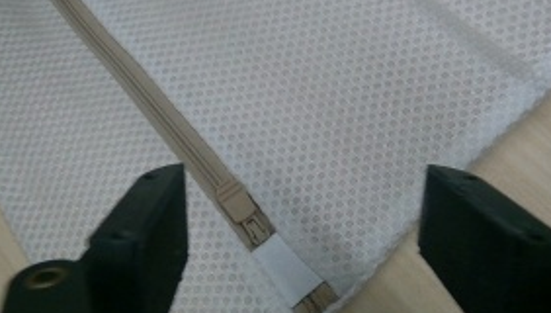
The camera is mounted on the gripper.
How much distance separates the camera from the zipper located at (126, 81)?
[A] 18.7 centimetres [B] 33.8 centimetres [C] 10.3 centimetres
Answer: [A] 18.7 centimetres
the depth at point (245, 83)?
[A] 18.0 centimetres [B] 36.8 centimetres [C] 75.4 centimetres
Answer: [A] 18.0 centimetres
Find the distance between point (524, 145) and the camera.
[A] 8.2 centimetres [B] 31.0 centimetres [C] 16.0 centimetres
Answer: [C] 16.0 centimetres
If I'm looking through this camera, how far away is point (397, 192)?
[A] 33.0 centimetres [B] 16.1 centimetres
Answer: [B] 16.1 centimetres
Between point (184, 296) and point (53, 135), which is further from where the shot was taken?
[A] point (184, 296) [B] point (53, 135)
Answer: [B] point (53, 135)
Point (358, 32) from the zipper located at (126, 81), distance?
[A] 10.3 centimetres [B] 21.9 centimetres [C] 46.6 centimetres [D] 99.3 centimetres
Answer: [A] 10.3 centimetres
